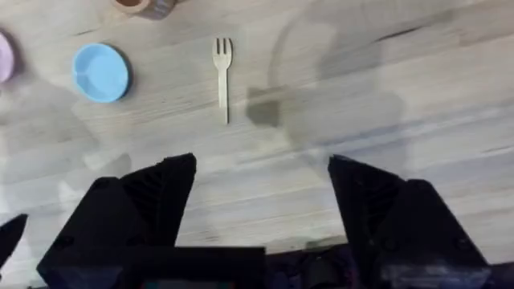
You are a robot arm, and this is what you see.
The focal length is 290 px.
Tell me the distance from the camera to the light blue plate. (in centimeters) It's 40.5 centimetres away.
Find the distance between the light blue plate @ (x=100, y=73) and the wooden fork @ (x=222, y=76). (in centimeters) Somewhere around 17.2 centimetres.
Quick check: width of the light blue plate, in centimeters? 8.0 centimetres wide.
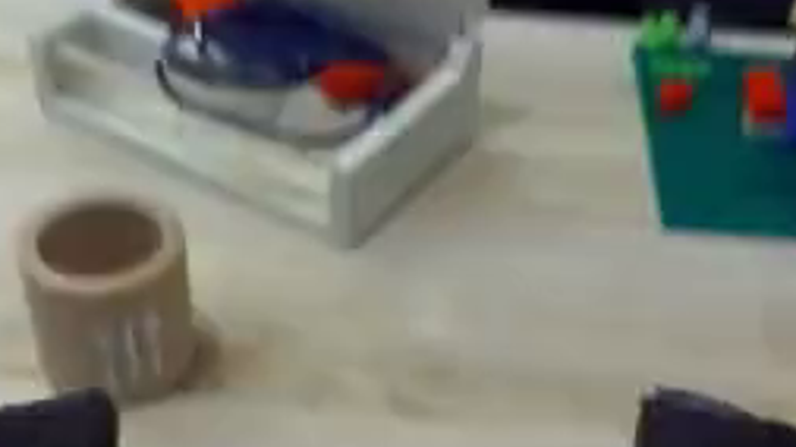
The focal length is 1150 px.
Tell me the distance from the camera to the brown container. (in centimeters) It's 39.3 centimetres away.
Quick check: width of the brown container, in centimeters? 5.7 centimetres wide.
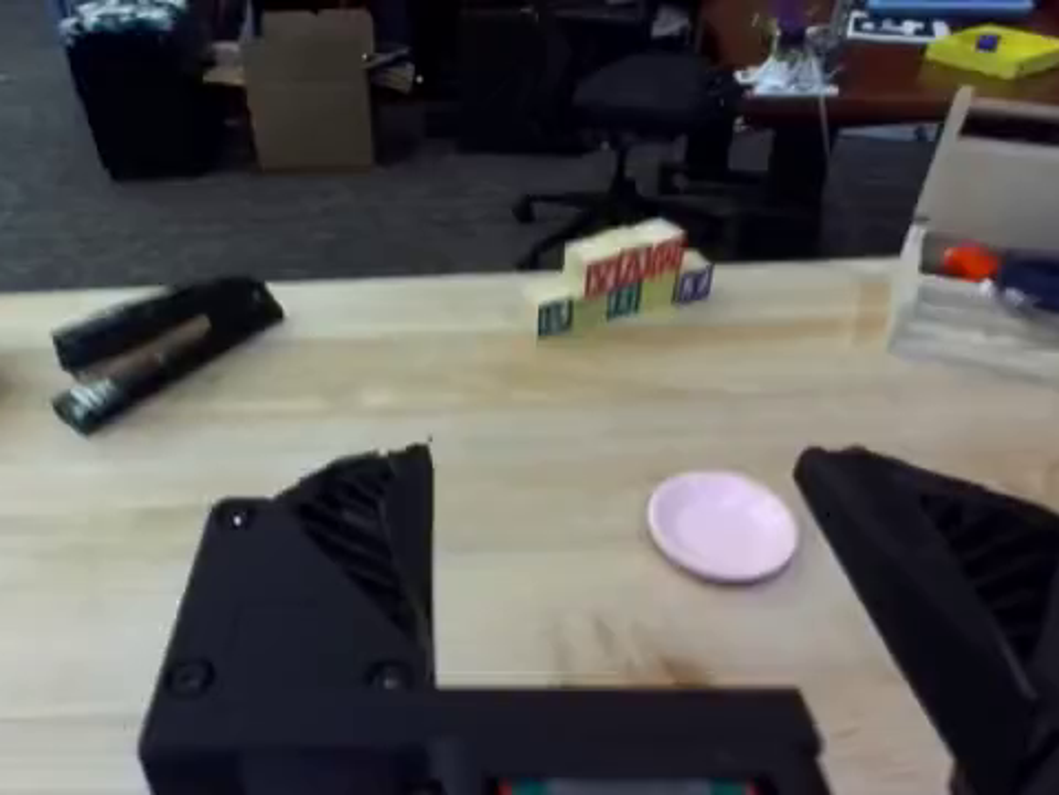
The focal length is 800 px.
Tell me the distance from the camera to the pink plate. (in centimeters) It's 44.7 centimetres away.
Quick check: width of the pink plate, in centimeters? 8.2 centimetres wide.
